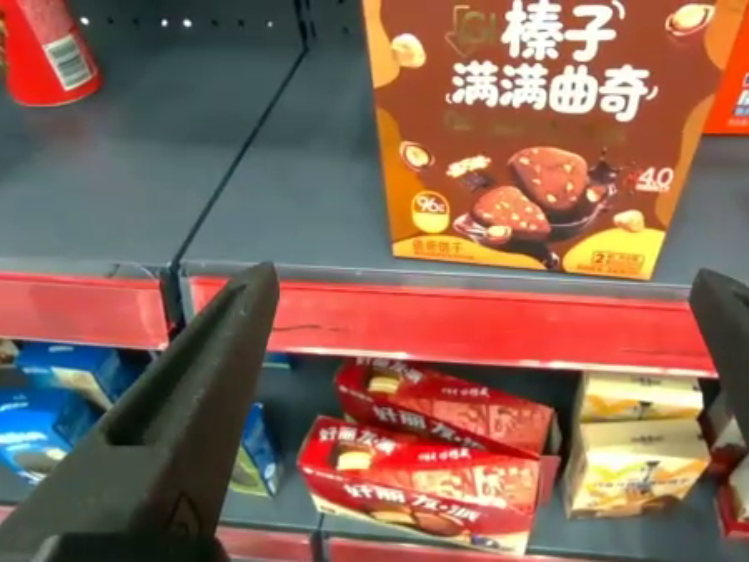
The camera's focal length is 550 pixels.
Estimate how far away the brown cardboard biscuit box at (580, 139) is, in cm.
23.2
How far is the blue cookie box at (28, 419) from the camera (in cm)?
58.9
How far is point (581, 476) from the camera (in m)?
0.54
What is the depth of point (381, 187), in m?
0.34
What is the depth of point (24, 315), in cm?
31.5
